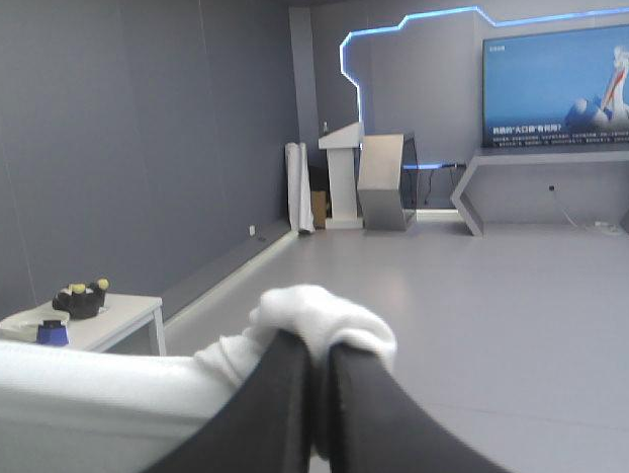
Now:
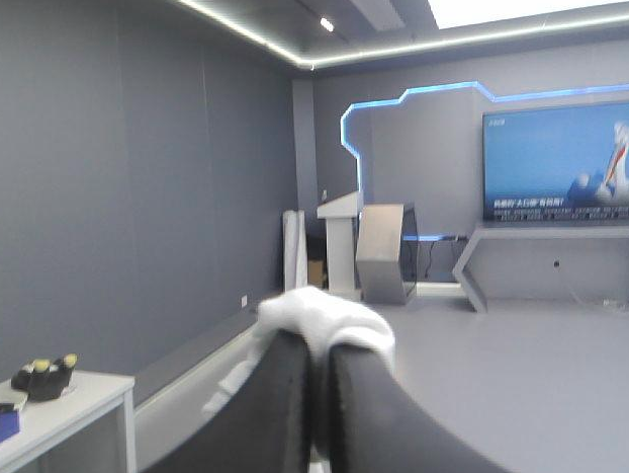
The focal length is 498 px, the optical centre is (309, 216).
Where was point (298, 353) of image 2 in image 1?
on the gripper
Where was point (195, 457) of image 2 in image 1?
on the gripper
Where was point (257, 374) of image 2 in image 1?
on the gripper
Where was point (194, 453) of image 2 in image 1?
on the gripper
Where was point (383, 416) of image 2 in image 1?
on the gripper
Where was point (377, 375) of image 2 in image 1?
on the gripper
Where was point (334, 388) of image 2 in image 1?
on the gripper
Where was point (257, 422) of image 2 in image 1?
on the gripper
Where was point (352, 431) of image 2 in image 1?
on the gripper
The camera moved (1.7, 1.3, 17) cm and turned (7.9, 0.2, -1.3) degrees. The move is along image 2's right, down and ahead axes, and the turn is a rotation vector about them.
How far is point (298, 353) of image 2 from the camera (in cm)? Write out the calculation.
Same point in image 1: it moves with the camera, so can't triangulate
Depth ~ 9.7 cm
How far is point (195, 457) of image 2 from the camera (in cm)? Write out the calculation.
Same point in image 1: it moves with the camera, so can't triangulate
Depth ~ 6.5 cm
